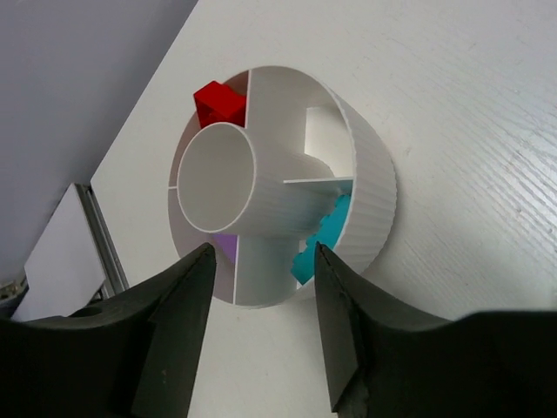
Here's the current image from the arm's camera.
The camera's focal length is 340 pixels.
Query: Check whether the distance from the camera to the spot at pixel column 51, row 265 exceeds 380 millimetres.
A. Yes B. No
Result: A.
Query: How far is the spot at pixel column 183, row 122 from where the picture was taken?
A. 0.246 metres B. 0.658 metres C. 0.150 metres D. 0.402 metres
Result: D.
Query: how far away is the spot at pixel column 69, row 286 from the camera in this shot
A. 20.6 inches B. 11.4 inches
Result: A.
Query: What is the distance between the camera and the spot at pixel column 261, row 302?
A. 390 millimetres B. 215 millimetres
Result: B.
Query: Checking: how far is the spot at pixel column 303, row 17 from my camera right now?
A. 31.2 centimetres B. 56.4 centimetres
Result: A.
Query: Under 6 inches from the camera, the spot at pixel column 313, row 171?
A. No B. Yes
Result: A.
